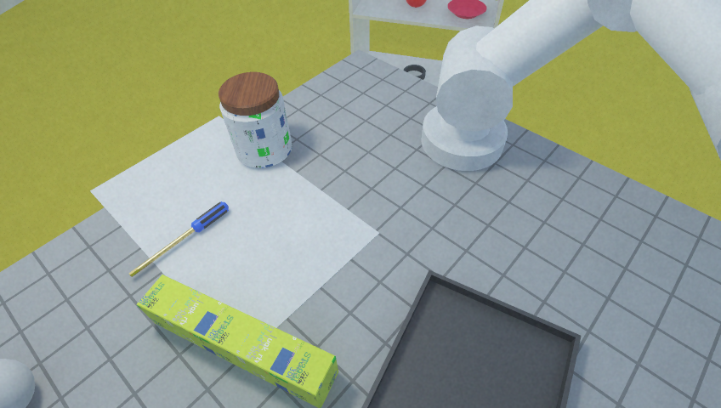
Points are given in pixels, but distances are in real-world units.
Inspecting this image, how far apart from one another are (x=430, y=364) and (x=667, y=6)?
1.226 feet

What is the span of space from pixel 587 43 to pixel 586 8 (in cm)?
185.7

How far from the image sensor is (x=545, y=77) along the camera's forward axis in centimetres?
179.4

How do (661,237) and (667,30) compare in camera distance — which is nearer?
(667,30)

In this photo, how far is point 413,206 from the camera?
0.53 metres

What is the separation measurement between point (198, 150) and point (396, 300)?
1.175ft

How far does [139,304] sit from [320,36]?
188.4 centimetres

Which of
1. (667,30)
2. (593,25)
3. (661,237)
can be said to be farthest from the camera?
(661,237)

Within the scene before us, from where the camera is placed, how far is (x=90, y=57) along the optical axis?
6.465ft

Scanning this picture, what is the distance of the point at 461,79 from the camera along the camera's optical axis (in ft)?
1.53

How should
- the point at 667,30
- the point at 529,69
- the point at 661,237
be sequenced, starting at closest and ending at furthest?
the point at 667,30 → the point at 529,69 → the point at 661,237

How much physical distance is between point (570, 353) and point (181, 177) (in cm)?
50.6

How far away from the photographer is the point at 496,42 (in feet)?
1.50

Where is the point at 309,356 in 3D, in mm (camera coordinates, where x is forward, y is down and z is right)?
(367, 134, -44)

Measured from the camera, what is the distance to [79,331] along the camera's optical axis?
17.08 inches

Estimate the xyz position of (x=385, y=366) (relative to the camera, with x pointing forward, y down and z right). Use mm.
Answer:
(390, 151, 23)

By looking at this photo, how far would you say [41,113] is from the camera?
5.620ft

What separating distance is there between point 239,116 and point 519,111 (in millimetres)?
1410

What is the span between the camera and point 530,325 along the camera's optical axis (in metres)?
0.42

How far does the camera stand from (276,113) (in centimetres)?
51.9

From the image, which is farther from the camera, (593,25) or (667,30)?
(593,25)

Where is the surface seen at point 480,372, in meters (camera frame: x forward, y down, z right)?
(0.397, 0.160, 0.114)

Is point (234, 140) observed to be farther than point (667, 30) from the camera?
Yes
